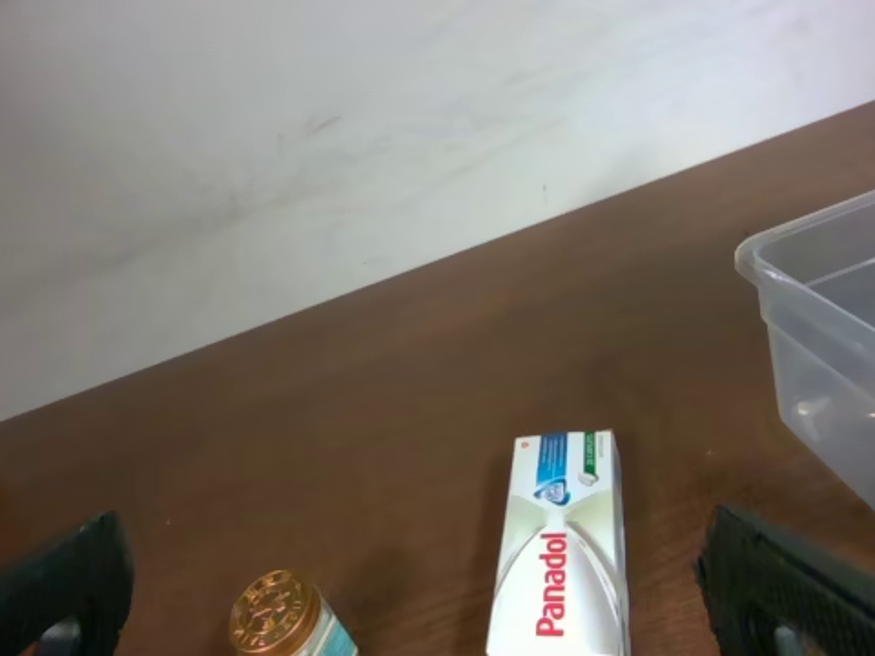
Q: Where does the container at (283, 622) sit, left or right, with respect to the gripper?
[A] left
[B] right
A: [A] left
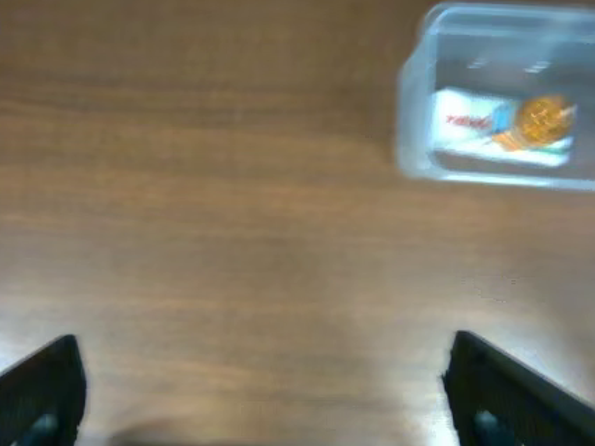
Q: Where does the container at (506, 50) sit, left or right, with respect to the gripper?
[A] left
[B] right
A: [B] right
